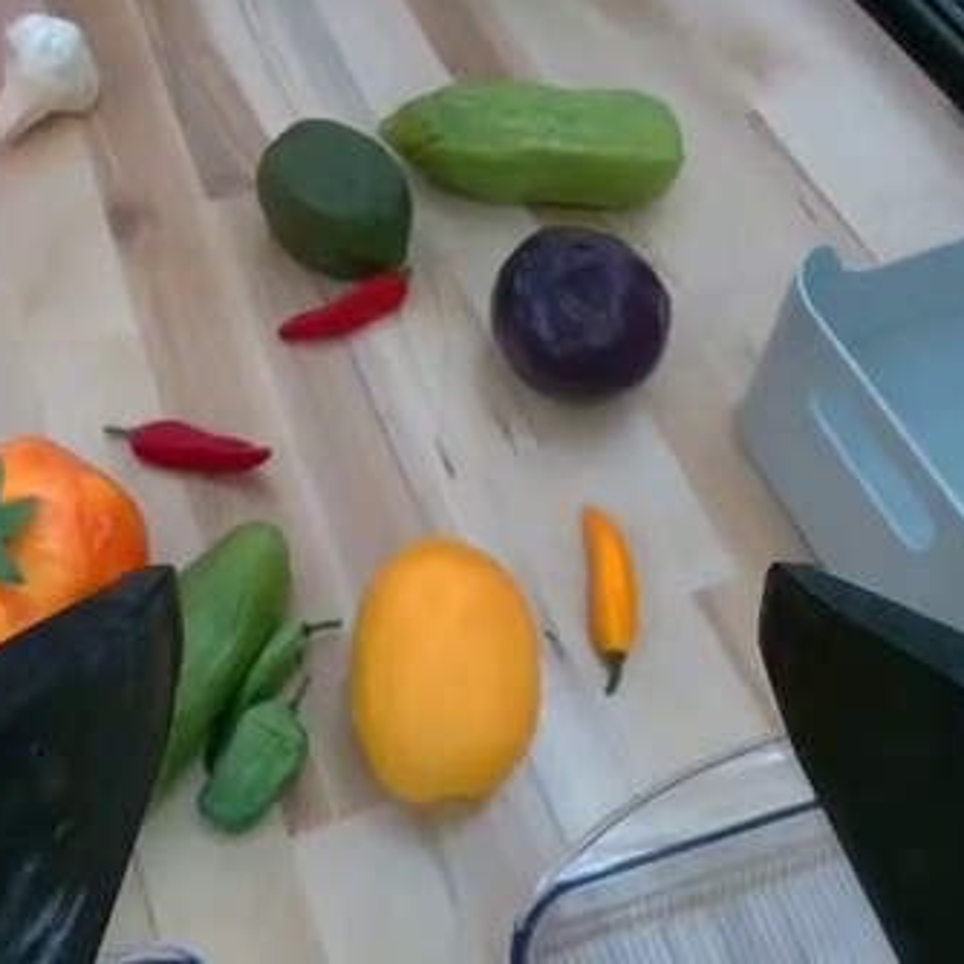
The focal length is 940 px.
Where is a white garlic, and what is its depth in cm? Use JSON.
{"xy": [44, 70], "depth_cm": 41.0}
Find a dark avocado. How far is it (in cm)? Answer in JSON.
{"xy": [333, 191], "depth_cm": 36.3}
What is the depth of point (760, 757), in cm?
29.6
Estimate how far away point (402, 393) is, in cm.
36.3
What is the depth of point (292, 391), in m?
0.363
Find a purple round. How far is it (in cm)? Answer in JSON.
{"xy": [578, 307], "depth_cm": 32.4}
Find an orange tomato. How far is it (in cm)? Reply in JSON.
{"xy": [4, 544], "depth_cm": 26.4}
